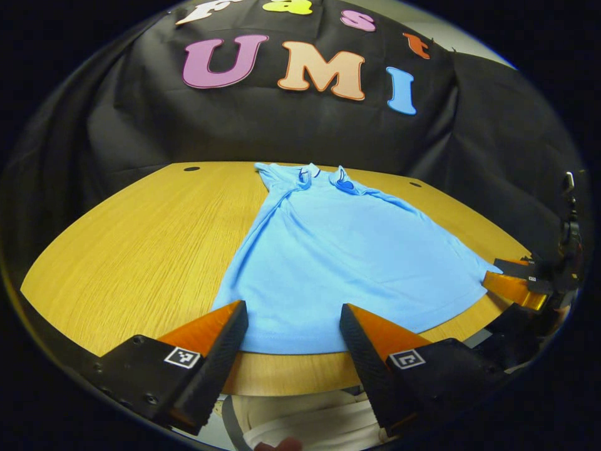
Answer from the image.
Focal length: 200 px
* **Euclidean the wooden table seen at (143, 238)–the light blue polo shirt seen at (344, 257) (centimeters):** 26
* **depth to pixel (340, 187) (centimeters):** 46
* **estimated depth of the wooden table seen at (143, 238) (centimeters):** 21
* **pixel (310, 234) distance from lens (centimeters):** 26
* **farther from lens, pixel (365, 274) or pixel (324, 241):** pixel (324, 241)
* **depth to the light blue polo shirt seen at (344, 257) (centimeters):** 22
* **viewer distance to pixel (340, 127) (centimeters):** 66
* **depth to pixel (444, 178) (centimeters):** 75
